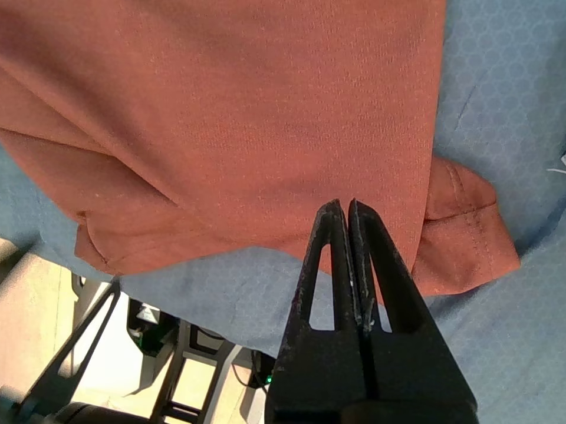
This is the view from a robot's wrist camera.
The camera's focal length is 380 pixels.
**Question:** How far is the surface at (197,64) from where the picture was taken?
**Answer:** Roughly 17.2 centimeters from the viewpoint.

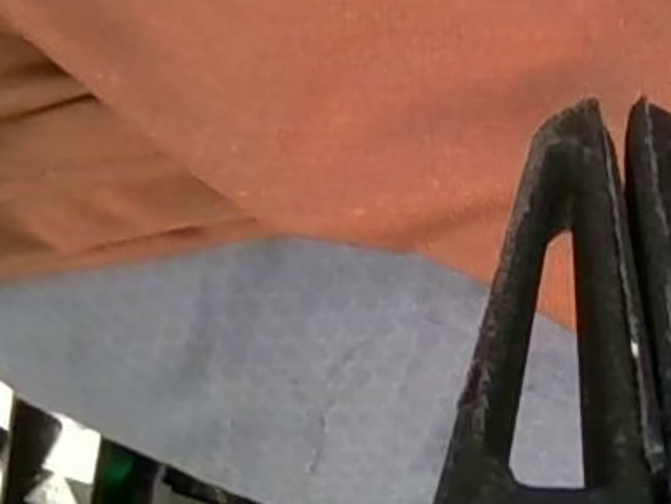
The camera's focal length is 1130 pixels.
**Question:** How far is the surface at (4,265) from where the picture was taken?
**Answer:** Roughly 30.6 centimeters from the viewpoint.

